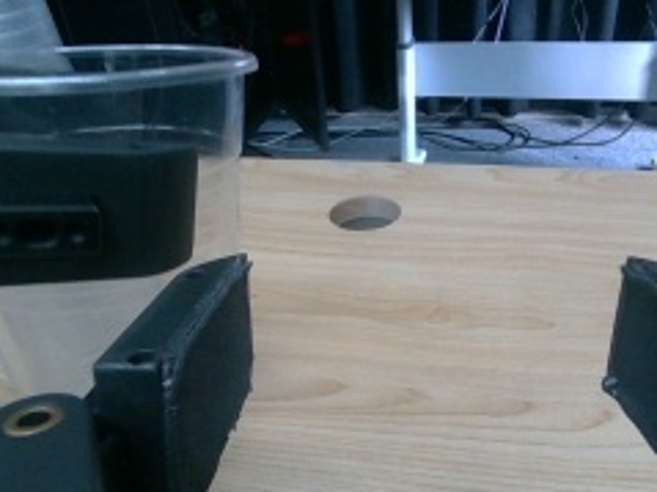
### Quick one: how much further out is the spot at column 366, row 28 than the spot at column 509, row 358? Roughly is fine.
188 centimetres

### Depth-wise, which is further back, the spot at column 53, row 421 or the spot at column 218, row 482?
the spot at column 218, row 482

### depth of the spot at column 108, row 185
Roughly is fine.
10 centimetres

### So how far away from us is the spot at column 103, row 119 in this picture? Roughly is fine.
16 centimetres

